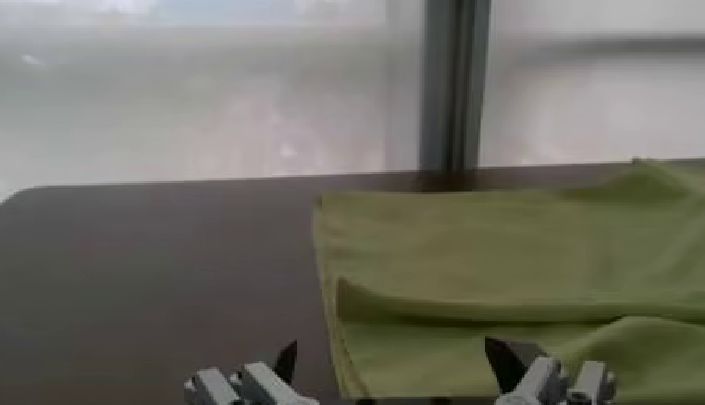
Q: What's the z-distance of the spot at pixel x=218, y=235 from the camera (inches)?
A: 18.0 inches
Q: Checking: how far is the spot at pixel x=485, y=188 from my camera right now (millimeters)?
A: 561 millimeters
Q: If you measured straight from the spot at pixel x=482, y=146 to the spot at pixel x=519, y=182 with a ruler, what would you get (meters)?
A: 0.267 meters
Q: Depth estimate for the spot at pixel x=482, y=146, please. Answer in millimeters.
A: 833 millimeters
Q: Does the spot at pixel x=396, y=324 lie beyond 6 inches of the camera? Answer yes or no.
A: Yes
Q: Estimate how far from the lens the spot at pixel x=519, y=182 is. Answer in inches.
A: 22.7 inches
